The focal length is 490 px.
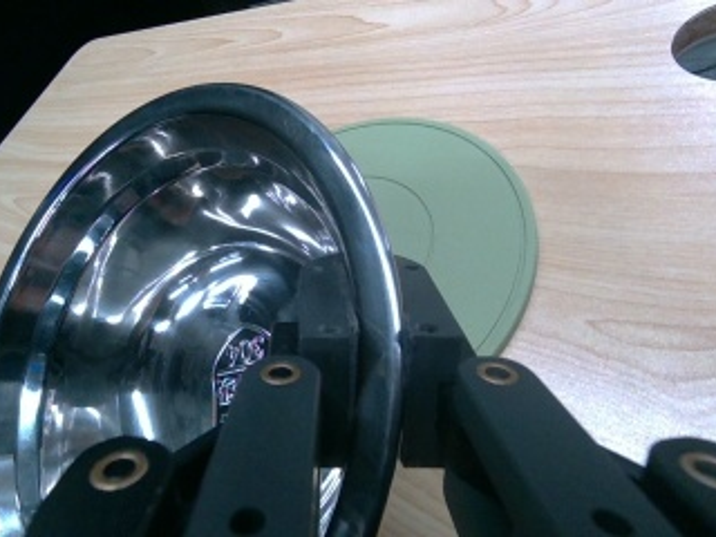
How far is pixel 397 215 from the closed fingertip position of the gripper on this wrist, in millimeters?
108

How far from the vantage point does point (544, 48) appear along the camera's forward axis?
240 millimetres

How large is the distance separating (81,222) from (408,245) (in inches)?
5.00

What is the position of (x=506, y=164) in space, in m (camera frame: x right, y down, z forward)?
(0.061, -0.043, 0.207)

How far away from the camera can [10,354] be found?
0.525 ft

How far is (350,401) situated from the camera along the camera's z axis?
0.08m

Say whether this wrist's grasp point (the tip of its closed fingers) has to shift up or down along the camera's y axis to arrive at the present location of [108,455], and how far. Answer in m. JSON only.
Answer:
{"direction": "down", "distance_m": 0.016}

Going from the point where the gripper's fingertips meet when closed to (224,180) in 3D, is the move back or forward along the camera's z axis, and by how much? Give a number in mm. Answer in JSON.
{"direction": "forward", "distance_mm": 49}

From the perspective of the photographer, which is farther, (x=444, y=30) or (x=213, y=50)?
(x=213, y=50)

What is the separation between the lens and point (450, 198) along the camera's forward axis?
210 mm

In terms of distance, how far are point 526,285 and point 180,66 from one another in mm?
331

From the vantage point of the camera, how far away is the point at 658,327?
160mm

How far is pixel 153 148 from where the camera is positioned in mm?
159

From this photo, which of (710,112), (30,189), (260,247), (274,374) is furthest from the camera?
(30,189)

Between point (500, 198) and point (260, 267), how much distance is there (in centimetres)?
10.1

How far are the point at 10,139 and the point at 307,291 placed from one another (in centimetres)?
49.3

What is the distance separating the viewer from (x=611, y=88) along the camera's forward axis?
21.4 centimetres

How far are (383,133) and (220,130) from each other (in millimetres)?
121

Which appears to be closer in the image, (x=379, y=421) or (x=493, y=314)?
(x=379, y=421)

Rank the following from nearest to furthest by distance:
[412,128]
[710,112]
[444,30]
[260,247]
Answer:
1. [260,247]
2. [710,112]
3. [412,128]
4. [444,30]

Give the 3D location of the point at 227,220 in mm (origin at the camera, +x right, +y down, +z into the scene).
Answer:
(-46, -17, 167)

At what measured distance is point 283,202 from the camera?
0.15 metres

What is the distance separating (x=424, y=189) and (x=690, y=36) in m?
0.14

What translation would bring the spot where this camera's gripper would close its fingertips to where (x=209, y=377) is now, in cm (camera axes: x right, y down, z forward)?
(-5.0, 3.1, 5.1)

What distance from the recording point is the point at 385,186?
0.742 ft

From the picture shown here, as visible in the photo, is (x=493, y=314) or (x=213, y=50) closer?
(x=493, y=314)

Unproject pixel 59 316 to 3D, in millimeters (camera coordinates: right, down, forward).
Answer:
(-110, 18, 170)
